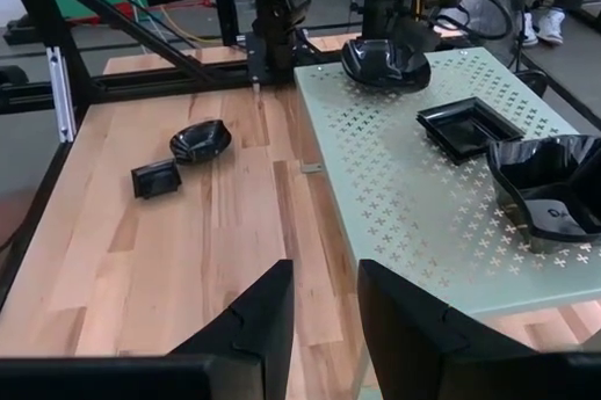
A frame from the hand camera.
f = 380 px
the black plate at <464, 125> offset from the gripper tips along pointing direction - 9.0 in
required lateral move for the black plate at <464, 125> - right
